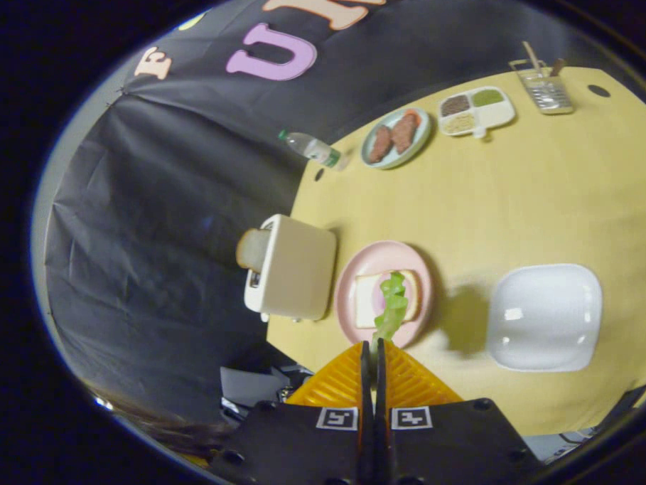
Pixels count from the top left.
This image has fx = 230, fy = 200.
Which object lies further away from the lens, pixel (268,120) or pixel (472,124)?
Pixel (268,120)

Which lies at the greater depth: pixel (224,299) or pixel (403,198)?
Pixel (224,299)

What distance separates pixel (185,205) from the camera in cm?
86.5 centimetres

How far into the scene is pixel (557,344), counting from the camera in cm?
13.4 centimetres

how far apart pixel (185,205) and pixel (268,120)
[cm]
52.5 centimetres

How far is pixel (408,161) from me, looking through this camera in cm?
45.7 centimetres

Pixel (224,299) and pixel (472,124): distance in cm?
109.7 centimetres

